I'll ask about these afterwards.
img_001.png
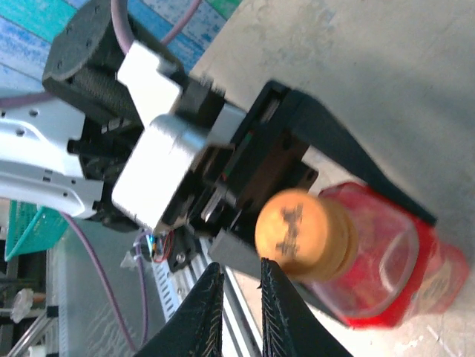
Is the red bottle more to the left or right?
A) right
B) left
A
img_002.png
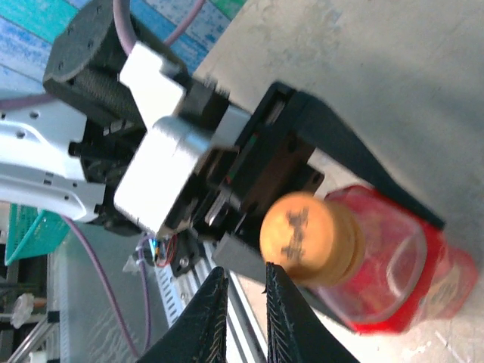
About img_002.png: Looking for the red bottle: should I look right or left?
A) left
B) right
B
